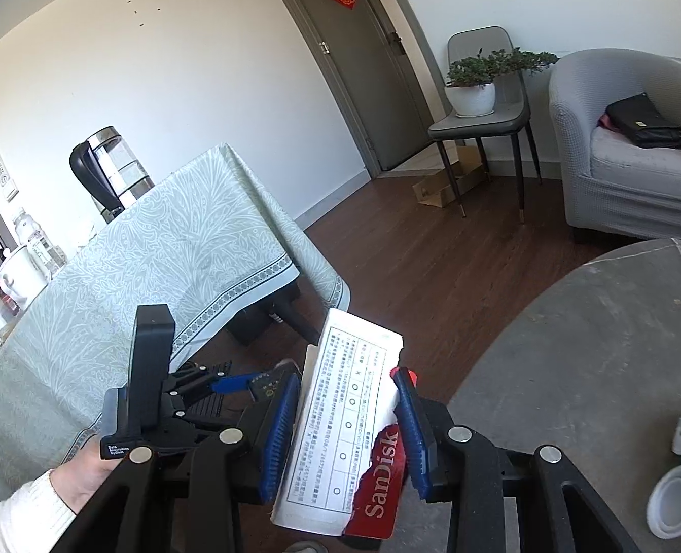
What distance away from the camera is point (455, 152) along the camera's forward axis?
1699 millimetres

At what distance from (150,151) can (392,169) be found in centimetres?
169.1

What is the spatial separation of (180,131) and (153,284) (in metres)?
1.400

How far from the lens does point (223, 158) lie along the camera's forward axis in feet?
1.570

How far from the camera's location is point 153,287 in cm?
45.3

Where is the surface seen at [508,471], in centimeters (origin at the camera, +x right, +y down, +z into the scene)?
(4.3, 4.9, 6.0)

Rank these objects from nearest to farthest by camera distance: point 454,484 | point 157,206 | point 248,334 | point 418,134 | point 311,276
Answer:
point 454,484, point 157,206, point 311,276, point 248,334, point 418,134

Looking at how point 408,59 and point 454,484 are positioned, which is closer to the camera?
point 454,484

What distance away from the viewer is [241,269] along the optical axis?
0.534m

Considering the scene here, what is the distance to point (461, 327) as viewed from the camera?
85.4 cm

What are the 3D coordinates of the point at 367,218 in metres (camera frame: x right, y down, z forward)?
(0.155, -0.329, 1.749)

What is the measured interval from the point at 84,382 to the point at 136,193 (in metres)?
0.405

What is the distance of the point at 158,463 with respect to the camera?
0.202 feet

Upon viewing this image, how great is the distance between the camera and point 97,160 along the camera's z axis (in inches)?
18.58

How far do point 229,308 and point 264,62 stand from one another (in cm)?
179.5

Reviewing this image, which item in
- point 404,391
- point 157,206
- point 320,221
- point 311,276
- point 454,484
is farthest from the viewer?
point 320,221

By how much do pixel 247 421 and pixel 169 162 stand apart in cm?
176.9

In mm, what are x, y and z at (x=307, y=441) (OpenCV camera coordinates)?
(-10, 50, 84)

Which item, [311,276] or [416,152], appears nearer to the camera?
[311,276]

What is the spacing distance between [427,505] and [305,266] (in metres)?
0.491

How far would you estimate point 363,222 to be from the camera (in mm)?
1717

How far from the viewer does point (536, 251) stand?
94.7cm
